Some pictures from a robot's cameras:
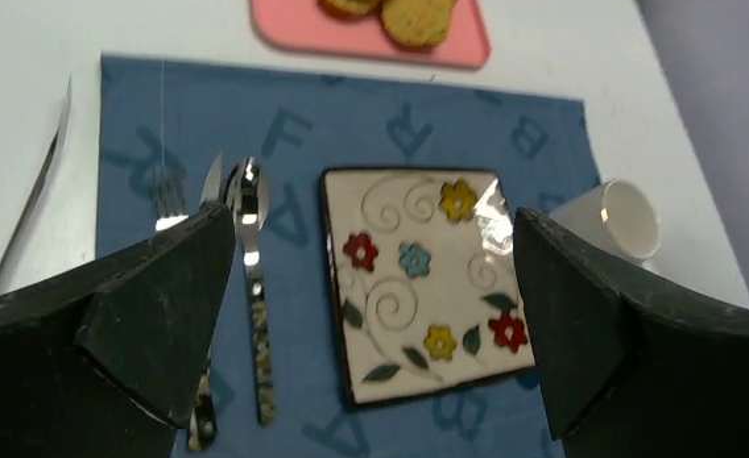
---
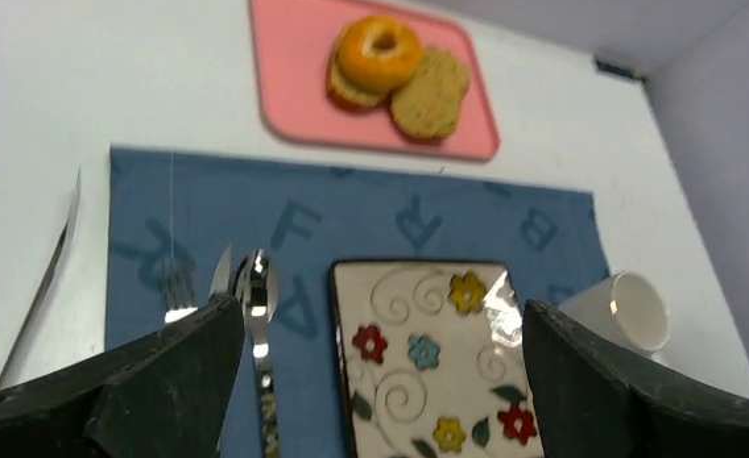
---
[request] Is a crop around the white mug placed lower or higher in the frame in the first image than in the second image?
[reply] higher
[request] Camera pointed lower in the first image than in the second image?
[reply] yes
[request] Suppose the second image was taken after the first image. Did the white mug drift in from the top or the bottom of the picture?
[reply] the top
